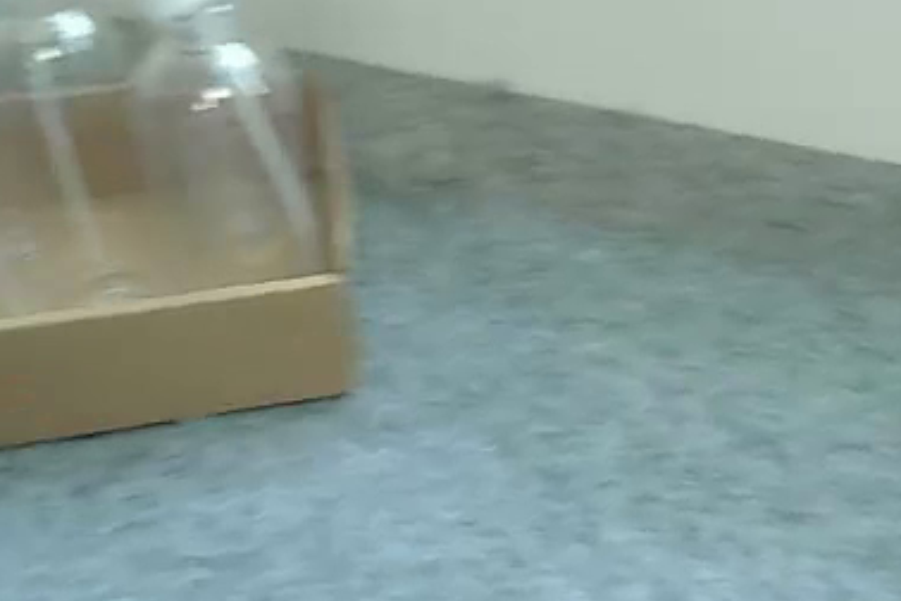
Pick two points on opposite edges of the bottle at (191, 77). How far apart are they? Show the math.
Physical size: about 3.9 cm
Opposite edges: (134, 90), (283, 57)
Size in pixels = sqrt((283 - 134)^2 + (90 - 57)^2) = 153 px
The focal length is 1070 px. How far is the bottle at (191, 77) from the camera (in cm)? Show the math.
Distance from the camera = focal length * physical size / size in pixels = 1070 * 3.9 / 153 = 27.3 cm
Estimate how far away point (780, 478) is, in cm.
29.4
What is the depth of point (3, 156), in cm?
38.5
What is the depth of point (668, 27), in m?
0.441
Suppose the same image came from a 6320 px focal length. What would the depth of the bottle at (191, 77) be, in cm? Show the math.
Distance from the camera = focal length * physical size / size in pixels = 6320 * 3.9 / 153 = 161.1 cm
